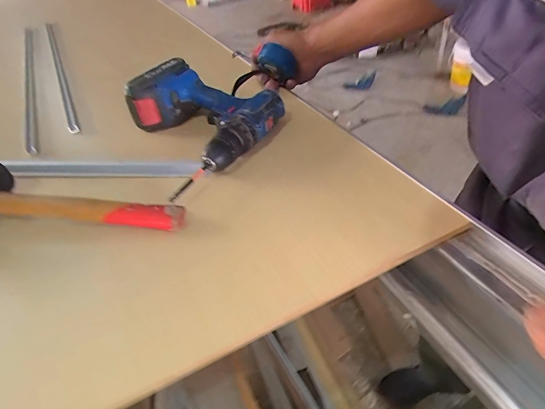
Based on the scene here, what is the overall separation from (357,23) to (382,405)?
43.16 inches

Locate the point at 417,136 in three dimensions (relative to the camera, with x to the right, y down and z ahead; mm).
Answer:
(913, -429, 2251)

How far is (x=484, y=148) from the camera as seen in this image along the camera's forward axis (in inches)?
14.27

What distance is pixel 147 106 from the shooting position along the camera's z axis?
530mm

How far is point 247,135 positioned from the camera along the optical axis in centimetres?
45.7

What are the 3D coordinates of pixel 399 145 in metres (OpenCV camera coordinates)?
(0.795, -0.370, 2.242)

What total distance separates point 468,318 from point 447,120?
85.25 inches

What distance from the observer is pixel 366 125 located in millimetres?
2425

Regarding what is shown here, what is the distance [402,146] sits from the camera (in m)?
2.228

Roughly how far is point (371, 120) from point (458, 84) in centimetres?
69.4

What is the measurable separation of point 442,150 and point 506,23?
192.7 cm

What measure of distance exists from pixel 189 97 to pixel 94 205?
23.4cm

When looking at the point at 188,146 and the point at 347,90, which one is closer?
the point at 188,146

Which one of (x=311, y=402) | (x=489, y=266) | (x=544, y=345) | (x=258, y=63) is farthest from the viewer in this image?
(x=311, y=402)

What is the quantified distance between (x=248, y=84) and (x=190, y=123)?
13.4 cm

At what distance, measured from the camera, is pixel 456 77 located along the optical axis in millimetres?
2521

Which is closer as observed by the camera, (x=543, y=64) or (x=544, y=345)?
(x=544, y=345)

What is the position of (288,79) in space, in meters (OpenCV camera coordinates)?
(0.027, -0.211, 0.601)

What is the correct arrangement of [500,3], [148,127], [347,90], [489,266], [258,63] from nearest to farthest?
[500,3]
[489,266]
[148,127]
[258,63]
[347,90]

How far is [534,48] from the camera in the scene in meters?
0.239

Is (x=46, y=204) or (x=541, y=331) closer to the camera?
(x=541, y=331)

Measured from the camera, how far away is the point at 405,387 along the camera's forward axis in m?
1.150

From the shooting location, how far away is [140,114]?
536mm
